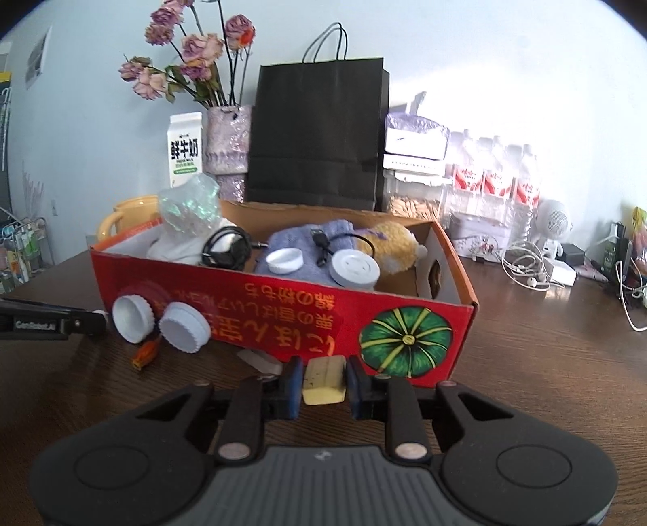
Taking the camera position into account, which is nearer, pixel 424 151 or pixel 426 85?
pixel 424 151

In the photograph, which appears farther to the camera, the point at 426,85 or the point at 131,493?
the point at 426,85

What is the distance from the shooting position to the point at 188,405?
7.3 cm

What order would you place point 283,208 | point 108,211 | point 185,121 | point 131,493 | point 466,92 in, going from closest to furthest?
1. point 131,493
2. point 283,208
3. point 466,92
4. point 185,121
5. point 108,211

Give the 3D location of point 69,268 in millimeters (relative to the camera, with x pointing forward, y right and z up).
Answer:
(350, -406, 37)

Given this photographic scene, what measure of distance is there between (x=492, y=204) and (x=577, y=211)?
9.15 inches

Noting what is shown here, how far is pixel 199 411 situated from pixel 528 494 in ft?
0.259

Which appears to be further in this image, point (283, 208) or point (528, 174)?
point (528, 174)

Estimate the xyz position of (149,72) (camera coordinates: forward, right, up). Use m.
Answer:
(0.406, -0.352, 0.441)

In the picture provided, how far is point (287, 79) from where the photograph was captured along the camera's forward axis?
0.464 metres

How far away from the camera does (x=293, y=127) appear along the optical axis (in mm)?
499

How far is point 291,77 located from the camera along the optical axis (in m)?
0.462

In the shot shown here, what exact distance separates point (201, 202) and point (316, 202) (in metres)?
0.321

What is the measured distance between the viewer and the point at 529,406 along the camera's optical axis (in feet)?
0.588

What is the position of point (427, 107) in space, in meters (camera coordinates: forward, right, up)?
(0.400, 0.167, 0.299)

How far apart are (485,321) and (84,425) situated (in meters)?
0.369

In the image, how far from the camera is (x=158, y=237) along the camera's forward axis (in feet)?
1.034

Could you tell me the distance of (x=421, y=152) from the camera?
427mm

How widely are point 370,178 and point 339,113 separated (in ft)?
0.429

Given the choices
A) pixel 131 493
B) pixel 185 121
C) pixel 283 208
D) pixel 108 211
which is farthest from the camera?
pixel 108 211

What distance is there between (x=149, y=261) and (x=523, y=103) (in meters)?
0.680

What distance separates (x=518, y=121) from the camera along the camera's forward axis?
44.0 cm

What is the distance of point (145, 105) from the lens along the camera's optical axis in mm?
678
